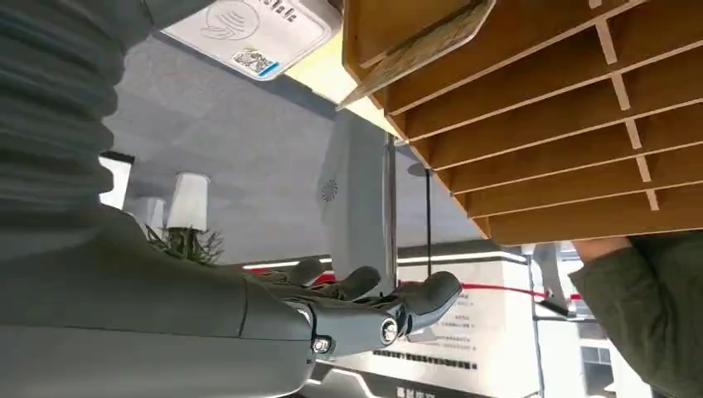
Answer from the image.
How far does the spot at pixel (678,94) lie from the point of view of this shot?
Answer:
15.2 cm
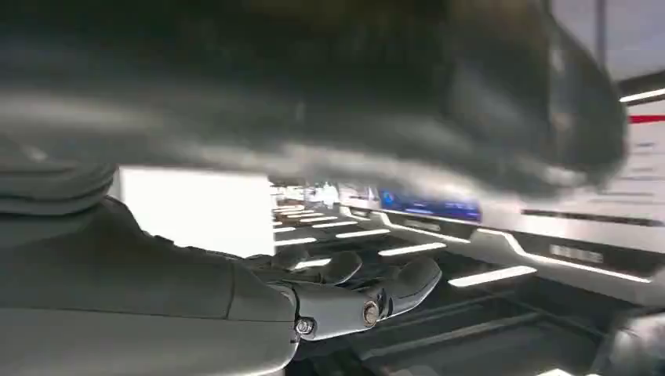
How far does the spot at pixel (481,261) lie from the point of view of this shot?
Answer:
684.1 cm
